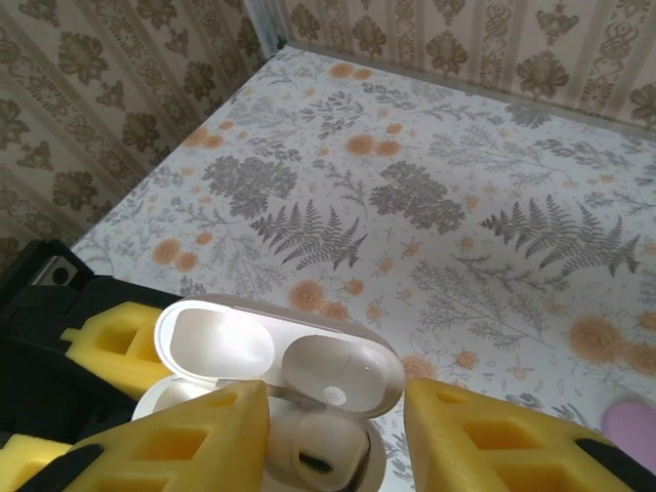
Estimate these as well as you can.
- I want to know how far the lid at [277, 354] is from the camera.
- 3.6 inches
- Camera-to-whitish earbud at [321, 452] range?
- 3.5 inches
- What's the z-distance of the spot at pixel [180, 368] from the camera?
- 3.8 inches
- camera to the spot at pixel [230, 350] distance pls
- 3.7 inches
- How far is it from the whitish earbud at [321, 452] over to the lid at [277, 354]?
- 0.9 inches
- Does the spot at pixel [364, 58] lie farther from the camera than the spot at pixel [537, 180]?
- yes
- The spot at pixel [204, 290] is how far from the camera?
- 19.5 inches
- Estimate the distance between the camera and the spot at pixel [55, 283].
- 5.4 inches
